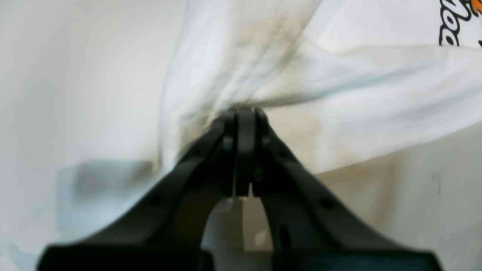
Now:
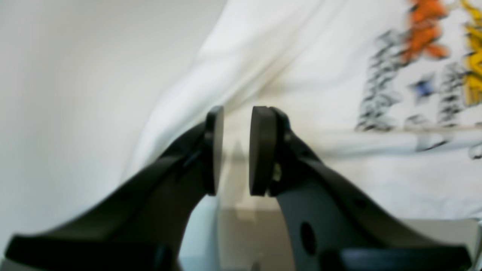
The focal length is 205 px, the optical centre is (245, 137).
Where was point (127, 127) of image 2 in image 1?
[145, 82]
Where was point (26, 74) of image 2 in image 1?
out of view
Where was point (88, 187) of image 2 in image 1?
[96, 161]
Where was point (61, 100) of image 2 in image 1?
[53, 40]
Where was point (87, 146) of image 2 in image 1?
[93, 108]
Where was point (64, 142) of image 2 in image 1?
[61, 99]
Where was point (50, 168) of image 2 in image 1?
[45, 134]
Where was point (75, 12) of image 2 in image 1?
out of view
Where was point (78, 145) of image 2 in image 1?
[81, 105]
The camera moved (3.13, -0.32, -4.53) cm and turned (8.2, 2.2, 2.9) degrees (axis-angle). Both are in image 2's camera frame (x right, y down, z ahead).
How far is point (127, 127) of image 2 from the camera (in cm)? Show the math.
Same point in image 1: (145, 82)
Lens distortion: small
With the camera's turn undone = (145, 82) rotated by (-8.2, -2.2, -2.9) degrees = (136, 117)
Parallax in y = 117 - 127 = -10 px
Pixels from centre = 117 - 137 = -20 px
Depth = (focal length * move down - pixels from centre * move ahead) / parallax = (205 * (-0.32) - (-20) * (-4.53)) / (-10) = (-65.6 - 90.6) / (-10) = -156.2 / (-10) = 15.6 cm
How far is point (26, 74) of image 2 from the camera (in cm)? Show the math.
Same point in image 1: out of view, so can't triangulate
Estimated depth ~ 15.6 cm
